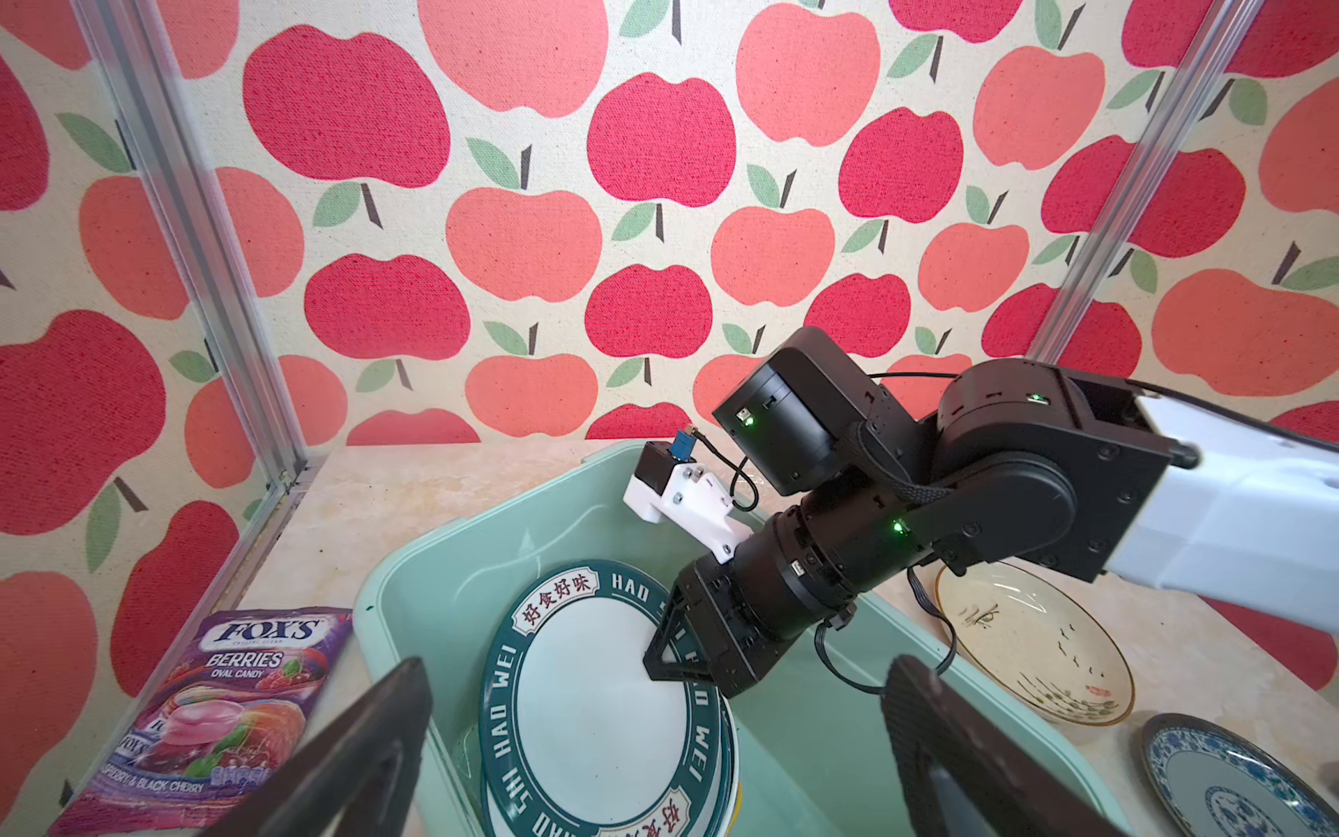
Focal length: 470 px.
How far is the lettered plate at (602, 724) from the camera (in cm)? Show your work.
Real size ~ 17.1 cm
Opposite edges: (481, 698), (722, 698)
Apparent size = 722 - 481 = 241 px
Depth = focal length * real size / apparent size = 470 * 17.1 / 241 = 33.3 cm
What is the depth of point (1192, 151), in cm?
64.7
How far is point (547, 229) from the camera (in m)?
0.590
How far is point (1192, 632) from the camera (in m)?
0.548
